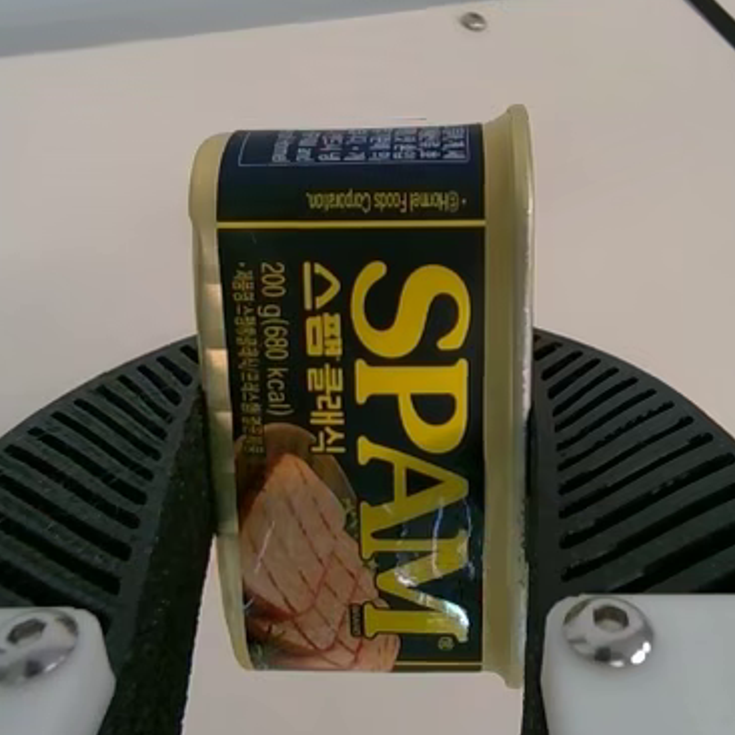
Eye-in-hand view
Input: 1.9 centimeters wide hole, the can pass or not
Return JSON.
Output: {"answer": false}
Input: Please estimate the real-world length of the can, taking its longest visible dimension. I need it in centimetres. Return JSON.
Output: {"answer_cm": 8.2}
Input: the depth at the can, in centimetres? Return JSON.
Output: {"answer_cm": 10.6}
